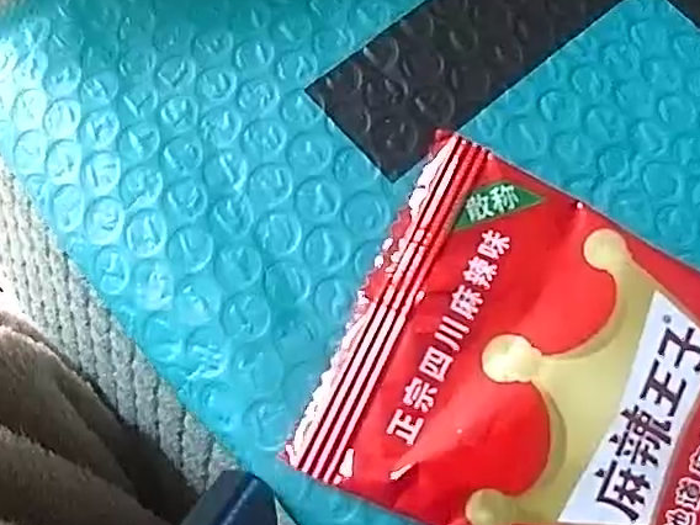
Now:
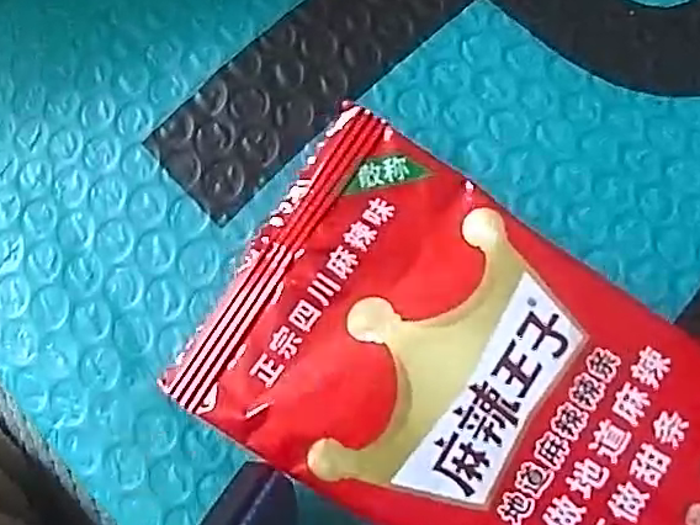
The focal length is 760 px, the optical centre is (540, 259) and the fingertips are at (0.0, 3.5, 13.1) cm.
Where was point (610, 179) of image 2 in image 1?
out of view
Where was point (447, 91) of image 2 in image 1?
[619, 72]
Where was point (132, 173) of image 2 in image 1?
[293, 119]
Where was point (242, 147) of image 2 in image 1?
[415, 105]
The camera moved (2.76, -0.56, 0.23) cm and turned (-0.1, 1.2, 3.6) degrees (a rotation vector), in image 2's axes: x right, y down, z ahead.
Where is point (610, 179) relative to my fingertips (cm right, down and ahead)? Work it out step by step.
In image 1: out of view, so can't triangulate
Depth ≈ 14.4 cm
Right of the camera = (x − centre x) × depth / focal length = (610 − 540) × 14.4 / 760 = 1.3 cm
Down from the camera = (y − centre y) × depth / focal length = (179 − 259) × 14.4 / 760 = -1.5 cm
Offset = (right, down, depth) − fingertips = (1.3, -1.5, 14.4) − (0.0, 3.5, 13.1) = (1.3, -5.0, 1.3) cm
Between the fingers? no
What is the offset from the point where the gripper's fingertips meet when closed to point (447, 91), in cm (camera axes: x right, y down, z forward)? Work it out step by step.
In image 1: (619, 72)
Lens distortion: small
Without the rotation = (619, 72) rotated by (0.1, -1.2, -3.6) degrees = (591, 67)
Parallax in x = 591 − 447 = 144 px
Pixels from centre = 591 − 540 = 51 px
Depth = (focal length × move right − pixels from centre × move ahead) / parallax = (760 × 2.76 − 51 × 0.23) / 144 = (2097.6 − 11.73) / 144 = 2085.87 / 144 = 14.5 cm
Right of the camera = (x − centre x) × depth / focal length = (447 − 540) × 14.5 / 760 = -1.8 cm
Down from the camera = (y − centre y) × depth / focal length = (91 − 259) × 14.5 / 760 = -3.2 cm
Offset = (right, down, depth) − fingertips = (-1.8, -3.2, 14.5) − (0.0, 3.5, 13.1) = (-1.8, -6.7, 1.4) cm
Between the fingers? no
